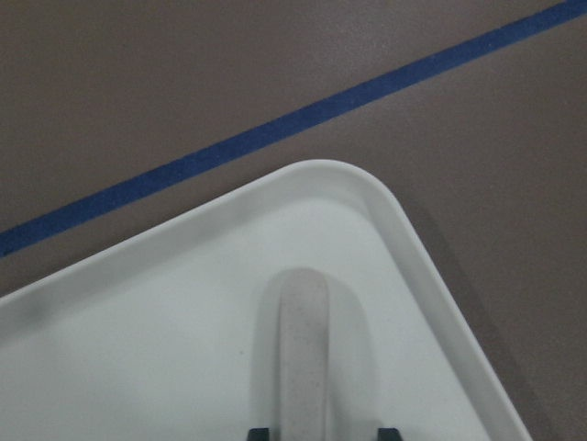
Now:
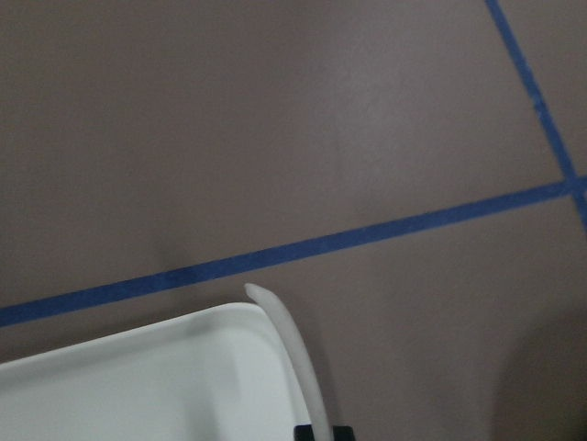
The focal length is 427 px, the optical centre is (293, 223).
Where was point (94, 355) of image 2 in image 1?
[129, 265]
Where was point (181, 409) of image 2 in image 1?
[250, 311]
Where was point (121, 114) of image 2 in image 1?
out of view
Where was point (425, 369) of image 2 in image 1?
[545, 212]
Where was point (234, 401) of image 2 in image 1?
[314, 289]
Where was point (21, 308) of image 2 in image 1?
[27, 229]
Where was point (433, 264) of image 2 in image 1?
[526, 85]
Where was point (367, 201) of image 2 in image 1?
[425, 27]
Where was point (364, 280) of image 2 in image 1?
[444, 120]
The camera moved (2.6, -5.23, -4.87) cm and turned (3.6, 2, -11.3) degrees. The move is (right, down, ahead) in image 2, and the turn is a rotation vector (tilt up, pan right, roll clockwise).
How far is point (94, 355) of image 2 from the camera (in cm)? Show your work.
Match in image 1: (129, 265)
Lens distortion: small
Corrected for the turn = (129, 265) rotated by (-3.6, -2, 11.3) degrees = (103, 258)
Disparity in y = 258 − 355 = -97 px
Pixels from centre = 258 − 223 = 35 px
Depth = (focal length × move down − pixels from centre × move ahead) ÷ disparity = (427 × (-5.23) − 35 × (-4.87)) ÷ (-97) = (-2233.21 − (-170.45)) ÷ (-97) = -2062.76 ÷ (-97) = 21.3 cm
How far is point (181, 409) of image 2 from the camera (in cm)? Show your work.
Match in image 1: (250, 311)
Lens distortion: small
Corrected for the turn = (250, 311) rotated by (-3.6, -2, 11.3) degrees = (215, 328)
Disparity in y = 328 − 409 = -81 px
Pixels from centre = 328 − 223 = 105 px
Depth = (focal length × move down − pixels from centre × move ahead) ÷ disparity = (427 × (-5.23) − 105 × (-4.87)) ÷ (-81) = (-2233.21 − (-511.35)) ÷ (-81) = -1721.86 ÷ (-81) = 21.3 cm
